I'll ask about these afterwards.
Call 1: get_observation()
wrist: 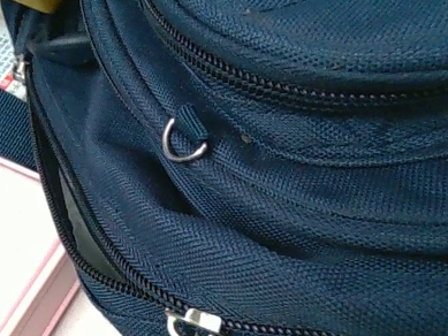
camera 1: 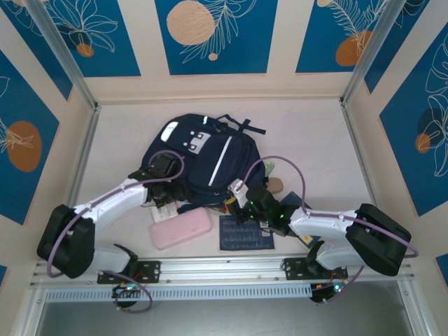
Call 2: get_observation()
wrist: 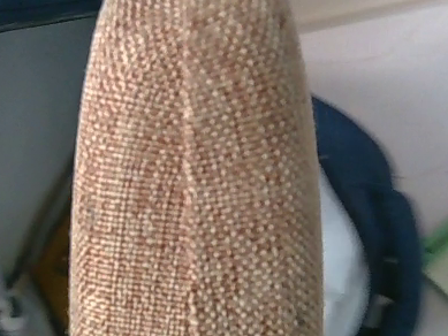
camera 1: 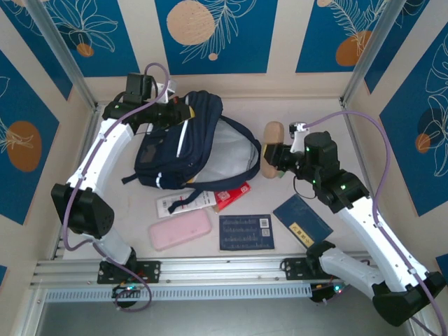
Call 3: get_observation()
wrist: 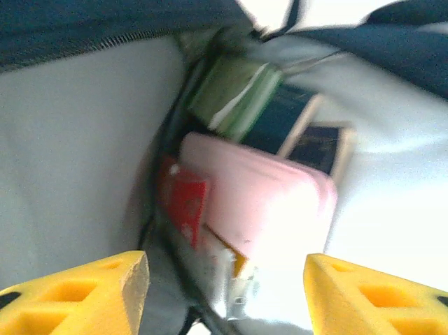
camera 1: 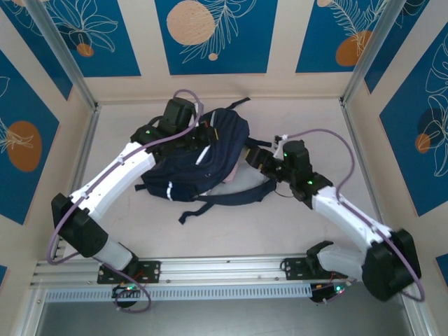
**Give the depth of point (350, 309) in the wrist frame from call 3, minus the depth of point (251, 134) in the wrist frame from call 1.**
-4.8 centimetres

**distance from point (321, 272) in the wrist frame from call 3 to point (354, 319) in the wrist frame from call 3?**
2.0 centimetres

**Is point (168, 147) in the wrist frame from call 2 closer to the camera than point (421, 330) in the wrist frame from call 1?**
yes

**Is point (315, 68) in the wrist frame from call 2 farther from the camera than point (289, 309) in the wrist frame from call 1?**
yes

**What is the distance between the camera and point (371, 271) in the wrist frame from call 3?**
7.7 centimetres

